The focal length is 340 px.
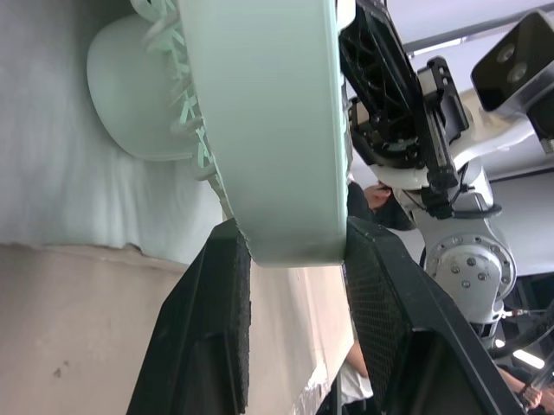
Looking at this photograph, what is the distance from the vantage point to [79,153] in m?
0.099

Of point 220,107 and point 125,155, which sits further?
point 125,155

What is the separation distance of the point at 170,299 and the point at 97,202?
5.4 centimetres

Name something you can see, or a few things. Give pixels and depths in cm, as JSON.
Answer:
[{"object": "fan", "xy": [260, 130], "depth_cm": 6.3}]

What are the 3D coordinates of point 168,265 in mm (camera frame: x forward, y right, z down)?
(131, -42, 23)

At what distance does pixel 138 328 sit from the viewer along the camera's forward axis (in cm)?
11.2

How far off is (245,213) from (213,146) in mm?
17

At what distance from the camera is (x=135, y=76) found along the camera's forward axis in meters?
0.101

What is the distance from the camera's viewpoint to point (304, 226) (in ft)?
0.248

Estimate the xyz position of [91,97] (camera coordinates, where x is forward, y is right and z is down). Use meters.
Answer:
(0.109, -0.060, -0.035)

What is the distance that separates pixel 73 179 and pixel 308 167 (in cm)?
7.0

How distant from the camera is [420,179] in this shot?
20.5 centimetres

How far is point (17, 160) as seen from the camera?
0.265ft

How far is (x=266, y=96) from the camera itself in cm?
6.1

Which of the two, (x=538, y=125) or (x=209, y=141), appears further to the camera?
(x=538, y=125)

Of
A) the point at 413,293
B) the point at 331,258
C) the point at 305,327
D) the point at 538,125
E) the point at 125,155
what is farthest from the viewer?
the point at 305,327

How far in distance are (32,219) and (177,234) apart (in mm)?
61

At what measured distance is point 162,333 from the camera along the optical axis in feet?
0.195
